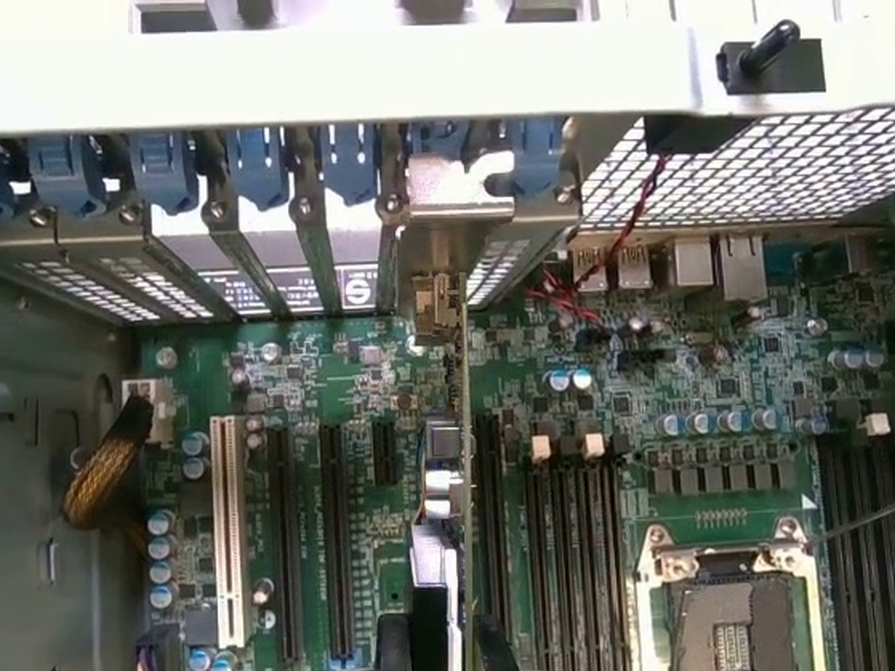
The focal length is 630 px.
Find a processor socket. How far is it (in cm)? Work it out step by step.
Pixel: (735, 633)
Endpoints: (635, 648), (823, 632)
Apparent span = √((823 − 635)² + (648 − 632)²) = 189 px
Actual span ≈ 7.9 cm
Depth = focal length × actual span / apparent span = 630 × 7.9 / 189 = 26.3 cm
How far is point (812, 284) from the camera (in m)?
0.265
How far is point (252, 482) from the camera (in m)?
0.251
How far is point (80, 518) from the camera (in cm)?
18.8
